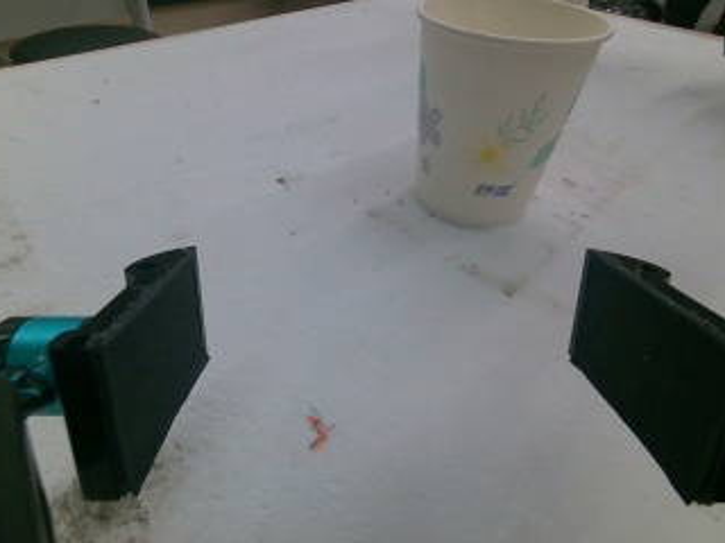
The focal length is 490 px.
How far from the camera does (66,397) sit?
0.217 ft

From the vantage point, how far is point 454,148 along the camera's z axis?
0.20 metres

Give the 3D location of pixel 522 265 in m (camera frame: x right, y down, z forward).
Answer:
(0.065, -0.002, 0.203)

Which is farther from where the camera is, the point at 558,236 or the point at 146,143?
the point at 146,143

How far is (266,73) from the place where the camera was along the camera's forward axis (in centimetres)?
35.5

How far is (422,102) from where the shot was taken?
0.20 m

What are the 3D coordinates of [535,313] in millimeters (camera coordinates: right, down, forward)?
(63, 15, 182)

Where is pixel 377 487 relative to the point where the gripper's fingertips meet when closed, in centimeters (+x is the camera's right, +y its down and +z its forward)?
(-0.2, 4.9, 1.5)

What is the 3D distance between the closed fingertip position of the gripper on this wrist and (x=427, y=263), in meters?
0.09

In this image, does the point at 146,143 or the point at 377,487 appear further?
the point at 146,143

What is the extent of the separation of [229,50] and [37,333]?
1.208 feet

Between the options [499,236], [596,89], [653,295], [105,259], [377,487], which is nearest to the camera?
[653,295]

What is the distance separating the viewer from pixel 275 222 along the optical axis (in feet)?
0.71

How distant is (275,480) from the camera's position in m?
0.13

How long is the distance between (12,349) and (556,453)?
0.13m

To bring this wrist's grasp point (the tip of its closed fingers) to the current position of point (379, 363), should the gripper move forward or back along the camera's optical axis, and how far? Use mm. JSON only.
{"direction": "forward", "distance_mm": 46}

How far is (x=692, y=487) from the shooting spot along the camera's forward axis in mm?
74

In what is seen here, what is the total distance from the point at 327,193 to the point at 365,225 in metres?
0.03

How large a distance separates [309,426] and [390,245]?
92 mm

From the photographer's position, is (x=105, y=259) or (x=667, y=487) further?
(x=105, y=259)

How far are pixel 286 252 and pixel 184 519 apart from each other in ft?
0.35

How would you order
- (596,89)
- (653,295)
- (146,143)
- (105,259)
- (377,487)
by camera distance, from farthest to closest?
(596,89) → (146,143) → (105,259) → (377,487) → (653,295)

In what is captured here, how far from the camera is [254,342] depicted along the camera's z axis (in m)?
0.16

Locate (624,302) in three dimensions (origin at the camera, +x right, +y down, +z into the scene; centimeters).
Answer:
(4.7, 0.5, 9.0)

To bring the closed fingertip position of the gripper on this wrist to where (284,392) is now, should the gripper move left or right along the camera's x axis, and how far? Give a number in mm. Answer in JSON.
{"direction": "left", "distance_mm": 29}

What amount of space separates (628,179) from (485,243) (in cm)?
10.8

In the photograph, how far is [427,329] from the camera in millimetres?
173
